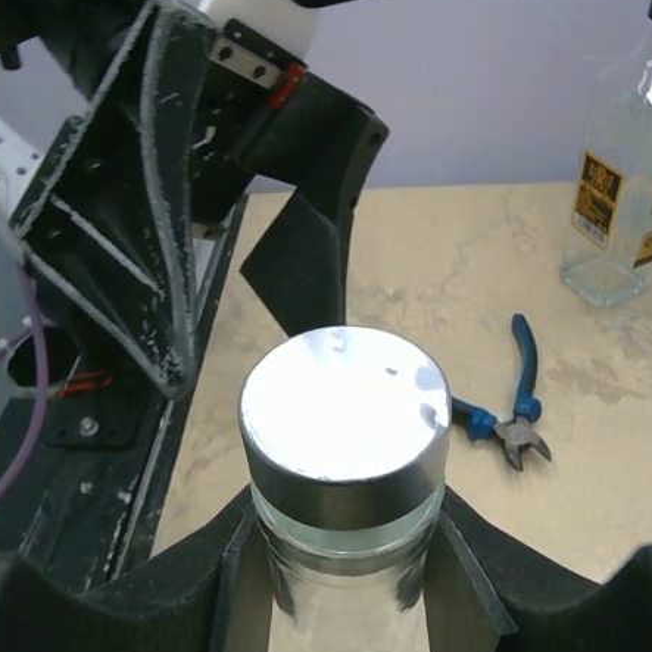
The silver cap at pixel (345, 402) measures 30mm across.
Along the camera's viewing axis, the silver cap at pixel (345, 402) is 96mm out.
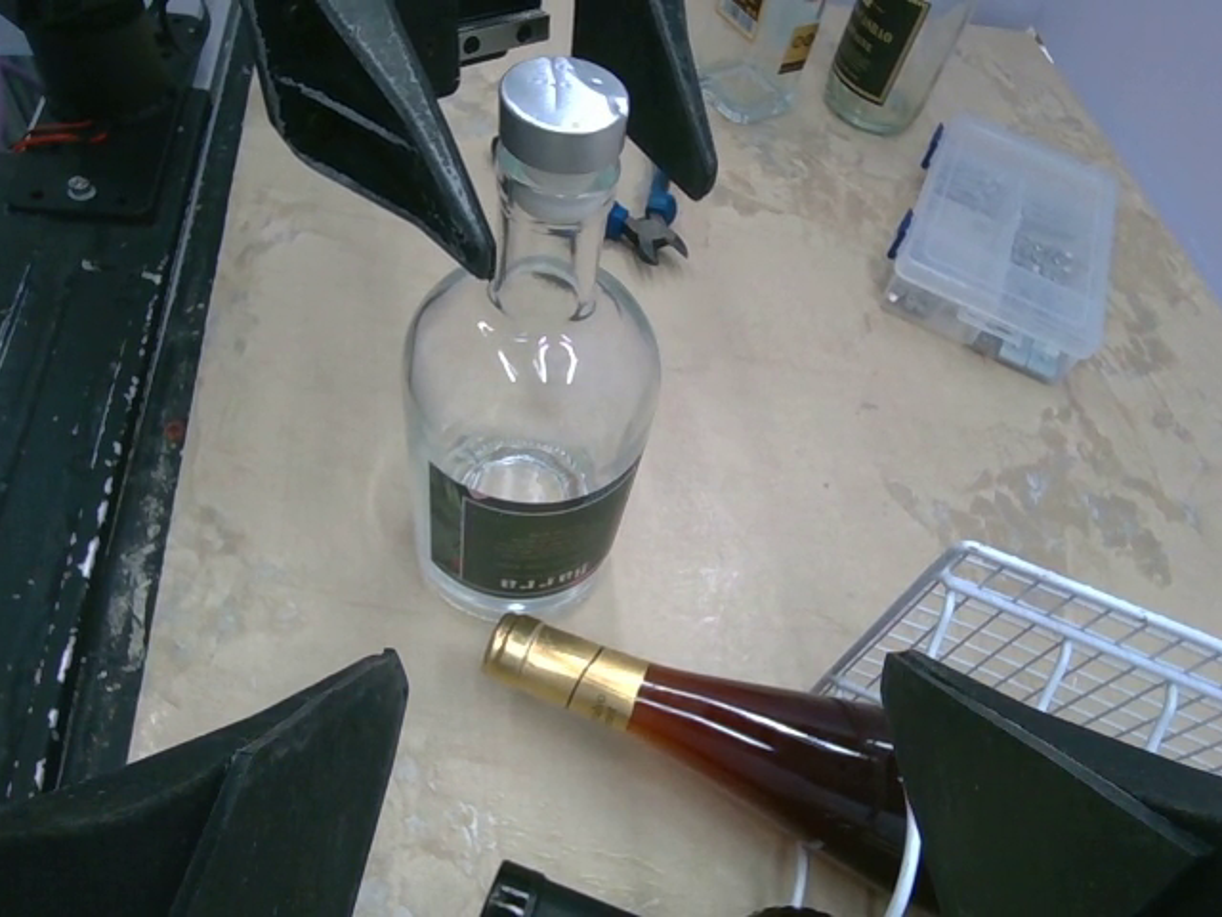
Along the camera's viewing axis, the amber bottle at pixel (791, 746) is 310mm out.
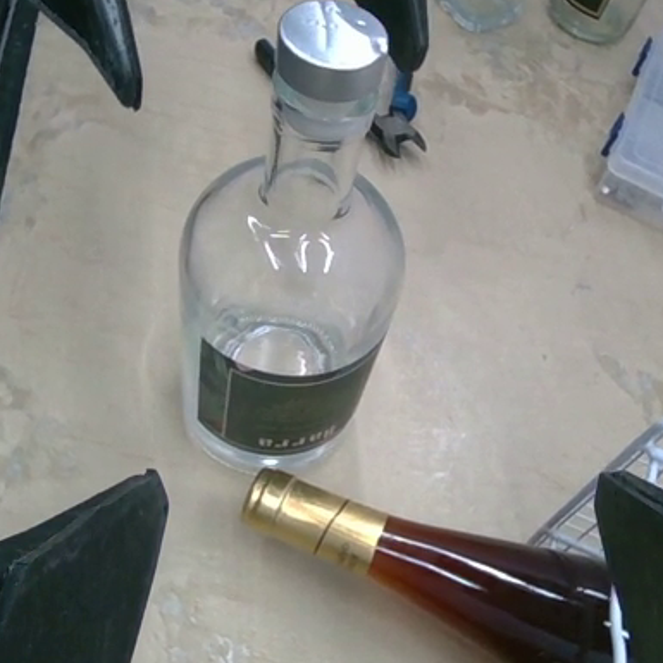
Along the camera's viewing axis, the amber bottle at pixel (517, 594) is 318mm out.
